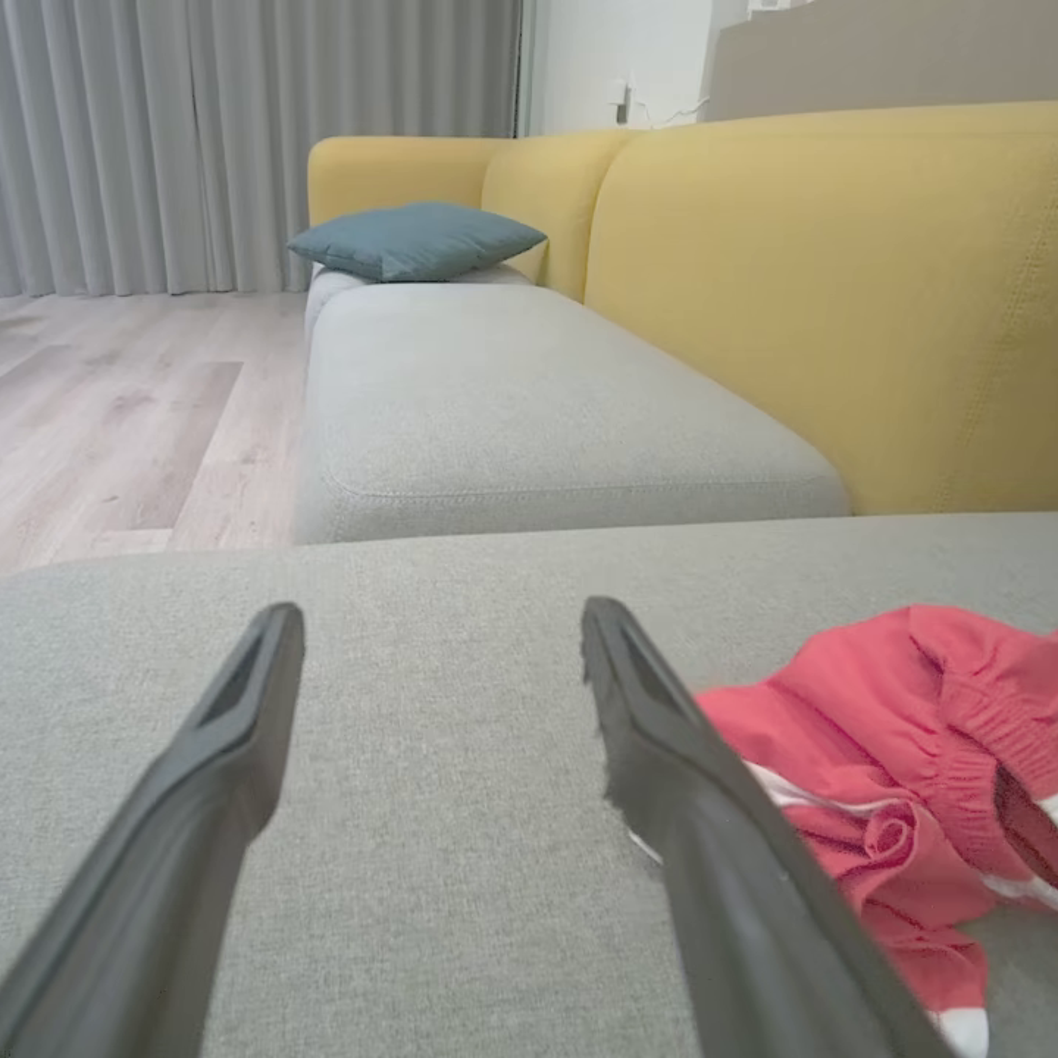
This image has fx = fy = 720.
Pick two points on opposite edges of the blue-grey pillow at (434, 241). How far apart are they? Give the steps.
Real size ~ 63.6 cm
Opposite edges: (290, 241), (541, 241)
Apparent size = 541 - 290 = 251 px
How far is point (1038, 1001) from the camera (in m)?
0.22
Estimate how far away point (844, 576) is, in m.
0.44
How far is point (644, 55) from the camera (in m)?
1.97
